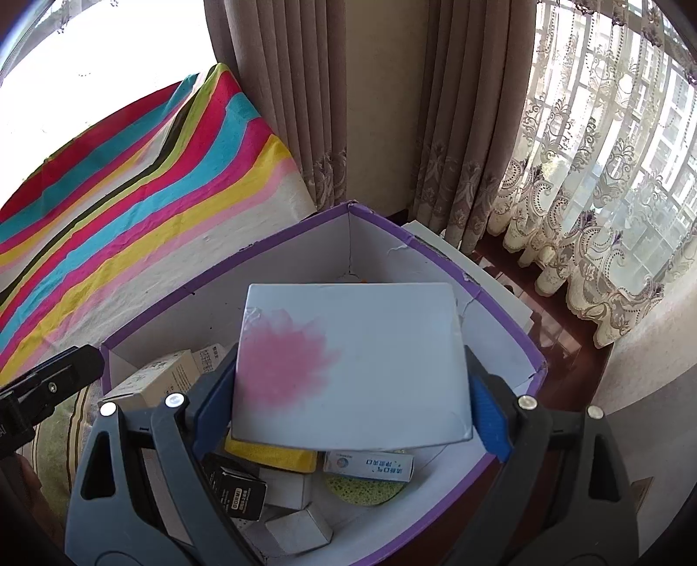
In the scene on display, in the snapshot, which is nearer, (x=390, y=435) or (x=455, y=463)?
(x=390, y=435)

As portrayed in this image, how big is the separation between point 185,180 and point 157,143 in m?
0.205

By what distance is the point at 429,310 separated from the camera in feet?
0.335

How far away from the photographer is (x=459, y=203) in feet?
2.692

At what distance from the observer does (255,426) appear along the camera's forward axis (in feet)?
0.254

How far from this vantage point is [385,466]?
0.563 ft

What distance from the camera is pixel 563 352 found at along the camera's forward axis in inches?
30.33

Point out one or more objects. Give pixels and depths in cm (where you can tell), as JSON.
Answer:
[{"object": "yellow sponge", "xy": [269, 456], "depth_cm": 14.9}, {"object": "pink blotch", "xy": [283, 364], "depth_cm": 9.1}, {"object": "black carton", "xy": [238, 491]}, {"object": "blue-and-white medicine box", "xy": [370, 465], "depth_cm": 17.2}, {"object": "purple-walled cardboard box", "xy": [513, 331], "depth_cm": 18.3}, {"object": "patterned lace curtain", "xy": [609, 182]}]

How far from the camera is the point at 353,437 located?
76 millimetres

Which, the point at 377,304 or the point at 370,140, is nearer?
the point at 377,304

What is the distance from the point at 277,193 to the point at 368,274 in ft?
0.472

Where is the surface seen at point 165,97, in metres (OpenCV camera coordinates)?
(-0.477, -0.444, 0.449)

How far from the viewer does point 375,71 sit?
1.868 feet

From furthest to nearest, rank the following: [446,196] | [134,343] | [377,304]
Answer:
[446,196], [134,343], [377,304]

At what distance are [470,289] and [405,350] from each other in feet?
0.470

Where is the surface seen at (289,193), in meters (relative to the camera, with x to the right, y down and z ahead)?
(-0.069, -0.086, 0.282)

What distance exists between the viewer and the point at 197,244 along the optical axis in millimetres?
246

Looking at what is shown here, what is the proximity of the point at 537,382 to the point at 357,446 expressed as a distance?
0.522 ft
